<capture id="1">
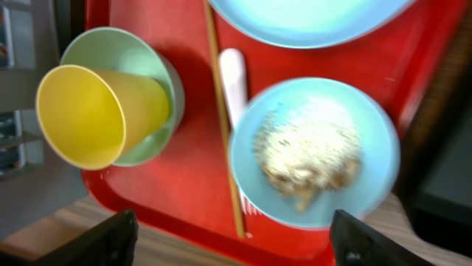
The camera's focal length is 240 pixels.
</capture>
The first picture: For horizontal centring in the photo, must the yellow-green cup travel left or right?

Right

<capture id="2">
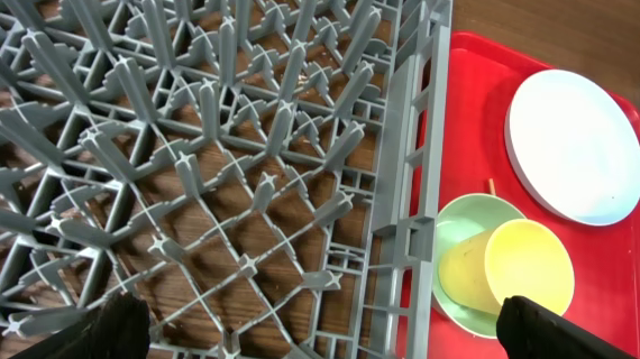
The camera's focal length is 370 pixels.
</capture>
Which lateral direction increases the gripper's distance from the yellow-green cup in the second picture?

Left

